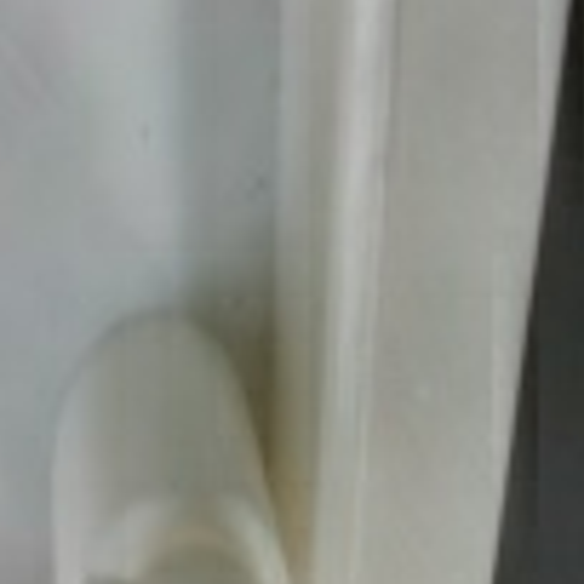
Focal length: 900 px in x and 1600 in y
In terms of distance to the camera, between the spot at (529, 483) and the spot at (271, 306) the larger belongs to the spot at (529, 483).
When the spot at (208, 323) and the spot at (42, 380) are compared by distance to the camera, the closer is the spot at (208, 323).
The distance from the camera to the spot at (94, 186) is 14.2cm.
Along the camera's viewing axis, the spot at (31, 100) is 13.4cm out.
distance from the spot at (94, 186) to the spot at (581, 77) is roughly 8.3cm
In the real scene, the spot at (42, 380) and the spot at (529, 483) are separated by 10.2cm, point to point.
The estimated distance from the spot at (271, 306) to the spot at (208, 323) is 0.8cm.
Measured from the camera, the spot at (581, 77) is 16.1cm away.
